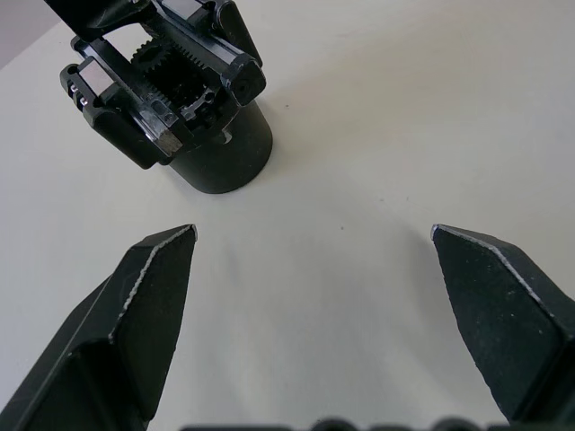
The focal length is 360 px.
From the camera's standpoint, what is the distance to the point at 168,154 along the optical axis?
0.113 metres

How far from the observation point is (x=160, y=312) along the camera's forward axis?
7.4cm

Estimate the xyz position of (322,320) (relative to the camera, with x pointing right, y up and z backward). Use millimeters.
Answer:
(12, -38, -128)

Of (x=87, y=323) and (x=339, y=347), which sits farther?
(x=339, y=347)

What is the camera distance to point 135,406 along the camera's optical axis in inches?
2.60

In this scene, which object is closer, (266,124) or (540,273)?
(540,273)

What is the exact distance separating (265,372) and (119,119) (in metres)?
0.099

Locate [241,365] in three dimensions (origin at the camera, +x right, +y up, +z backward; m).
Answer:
(-0.017, -0.056, -0.129)

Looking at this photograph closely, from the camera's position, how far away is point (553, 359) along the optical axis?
0.192 ft

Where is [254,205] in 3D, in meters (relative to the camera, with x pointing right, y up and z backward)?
(-0.015, 0.004, -0.159)

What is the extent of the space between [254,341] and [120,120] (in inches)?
3.52

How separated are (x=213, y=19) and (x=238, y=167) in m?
0.061

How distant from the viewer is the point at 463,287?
8.6cm

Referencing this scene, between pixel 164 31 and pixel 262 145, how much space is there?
0.197 ft

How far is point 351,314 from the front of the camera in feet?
0.410

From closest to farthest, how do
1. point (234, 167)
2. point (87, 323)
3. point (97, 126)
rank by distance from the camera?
point (87, 323), point (97, 126), point (234, 167)

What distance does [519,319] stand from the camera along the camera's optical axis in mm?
66

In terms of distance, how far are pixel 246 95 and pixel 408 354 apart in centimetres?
9.7

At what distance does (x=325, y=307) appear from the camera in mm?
129

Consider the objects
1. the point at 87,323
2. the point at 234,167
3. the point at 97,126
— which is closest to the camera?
the point at 87,323

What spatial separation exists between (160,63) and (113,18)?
0.083ft

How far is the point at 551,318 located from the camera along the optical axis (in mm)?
59
